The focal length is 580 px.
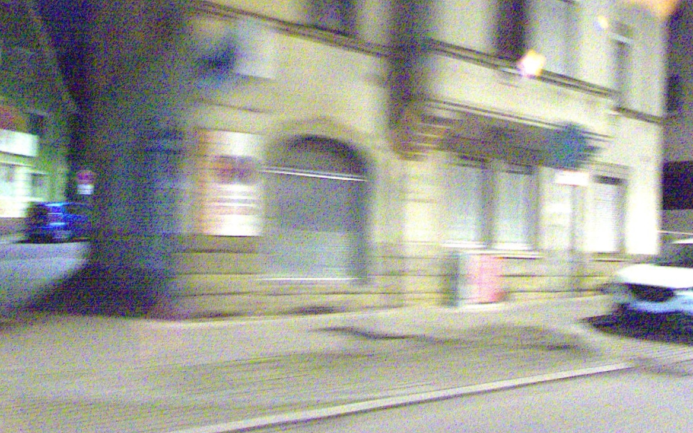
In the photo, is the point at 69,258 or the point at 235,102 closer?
the point at 235,102

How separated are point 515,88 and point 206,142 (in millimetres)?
5944

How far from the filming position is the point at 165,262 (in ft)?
29.4

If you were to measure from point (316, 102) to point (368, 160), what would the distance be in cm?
141

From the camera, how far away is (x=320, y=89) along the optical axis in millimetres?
9615

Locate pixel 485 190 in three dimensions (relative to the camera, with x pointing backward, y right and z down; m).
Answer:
(-11.93, 2.78, -0.49)

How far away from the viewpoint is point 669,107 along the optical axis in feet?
65.2

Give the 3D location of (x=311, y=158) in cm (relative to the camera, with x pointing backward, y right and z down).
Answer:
(-990, -60, -95)

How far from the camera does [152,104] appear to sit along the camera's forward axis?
10234 mm

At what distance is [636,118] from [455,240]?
6385 millimetres

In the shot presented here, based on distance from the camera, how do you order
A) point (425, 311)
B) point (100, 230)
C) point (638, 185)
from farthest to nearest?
point (638, 185) → point (100, 230) → point (425, 311)

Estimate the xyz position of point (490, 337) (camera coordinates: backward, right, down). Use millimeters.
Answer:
(-7978, 1937, 1569)

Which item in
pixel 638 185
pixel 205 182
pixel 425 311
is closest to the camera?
pixel 205 182

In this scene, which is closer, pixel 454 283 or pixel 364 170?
pixel 364 170

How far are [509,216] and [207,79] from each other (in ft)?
23.4

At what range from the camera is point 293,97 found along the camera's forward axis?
933 cm

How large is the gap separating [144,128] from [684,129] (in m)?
17.1

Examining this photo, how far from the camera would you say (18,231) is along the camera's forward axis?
24459mm

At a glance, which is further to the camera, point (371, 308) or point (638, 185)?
point (638, 185)

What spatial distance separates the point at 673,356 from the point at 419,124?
16.6ft

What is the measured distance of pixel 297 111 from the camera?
9381mm

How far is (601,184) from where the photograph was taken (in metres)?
14.3

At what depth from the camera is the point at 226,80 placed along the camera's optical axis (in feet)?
25.4
